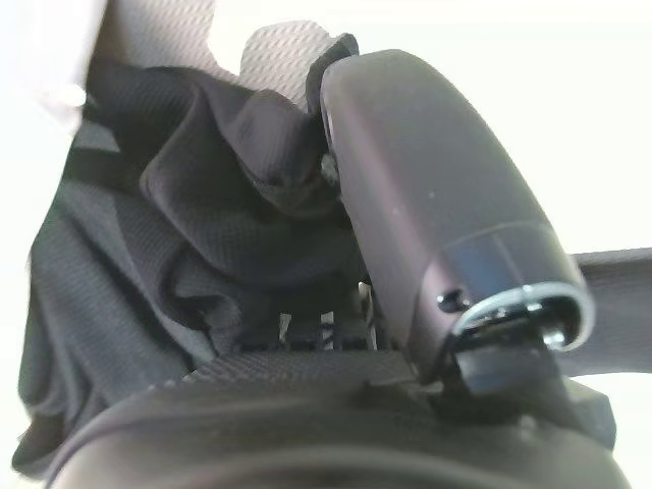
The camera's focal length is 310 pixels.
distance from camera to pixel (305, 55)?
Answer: About 129 mm.
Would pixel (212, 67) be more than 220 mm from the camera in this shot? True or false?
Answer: False.
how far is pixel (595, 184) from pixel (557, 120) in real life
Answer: About 30 mm.
